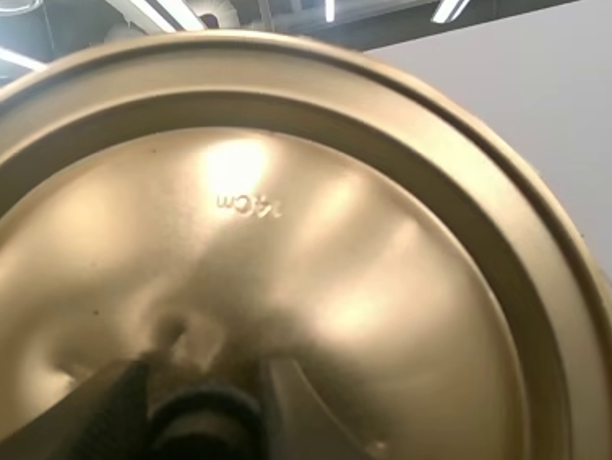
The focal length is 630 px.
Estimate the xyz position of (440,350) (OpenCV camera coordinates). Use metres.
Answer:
(0.029, 0.026, 0.139)

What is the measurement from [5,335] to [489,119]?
39.8 cm

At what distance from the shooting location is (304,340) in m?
0.135

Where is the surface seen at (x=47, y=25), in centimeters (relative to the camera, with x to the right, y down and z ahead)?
(-178.3, -141.5, 425.3)

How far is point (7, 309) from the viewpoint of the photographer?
134 millimetres

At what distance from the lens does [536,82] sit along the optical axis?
1.505 feet

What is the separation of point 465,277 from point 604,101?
1.237 ft

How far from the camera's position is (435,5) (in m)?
4.909

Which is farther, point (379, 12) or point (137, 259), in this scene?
point (379, 12)

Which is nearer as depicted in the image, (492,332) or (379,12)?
(492,332)

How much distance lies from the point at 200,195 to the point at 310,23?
504.8cm

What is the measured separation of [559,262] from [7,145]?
120mm

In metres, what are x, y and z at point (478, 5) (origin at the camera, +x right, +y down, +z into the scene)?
(1.349, -1.765, 5.031)

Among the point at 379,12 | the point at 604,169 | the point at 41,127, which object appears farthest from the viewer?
the point at 379,12

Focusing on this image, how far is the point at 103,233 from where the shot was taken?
0.445ft

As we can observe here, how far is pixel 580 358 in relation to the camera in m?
0.136

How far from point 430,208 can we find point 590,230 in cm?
36.9

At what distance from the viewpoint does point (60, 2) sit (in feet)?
13.824

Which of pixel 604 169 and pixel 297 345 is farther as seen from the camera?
pixel 604 169

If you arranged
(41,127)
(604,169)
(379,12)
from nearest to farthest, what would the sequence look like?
(41,127) < (604,169) < (379,12)

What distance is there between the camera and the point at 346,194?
139 millimetres

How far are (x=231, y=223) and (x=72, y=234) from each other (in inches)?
1.38

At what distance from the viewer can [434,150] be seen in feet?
0.449
